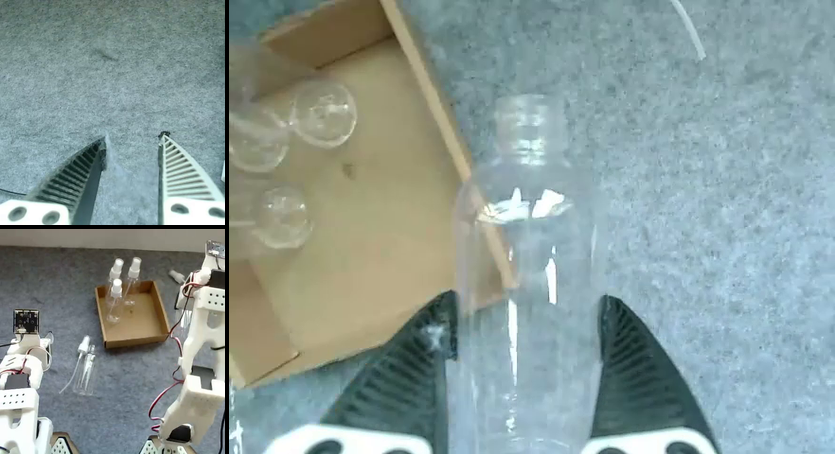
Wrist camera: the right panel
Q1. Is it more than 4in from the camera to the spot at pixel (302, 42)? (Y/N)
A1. Y

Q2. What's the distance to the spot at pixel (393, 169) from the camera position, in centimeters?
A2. around 24.4cm

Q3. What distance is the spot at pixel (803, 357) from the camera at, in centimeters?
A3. around 24.7cm

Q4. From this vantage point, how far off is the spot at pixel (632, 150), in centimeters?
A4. around 23.9cm

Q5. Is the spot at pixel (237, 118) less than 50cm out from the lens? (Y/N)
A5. Y

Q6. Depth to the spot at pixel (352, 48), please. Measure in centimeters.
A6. around 22.7cm

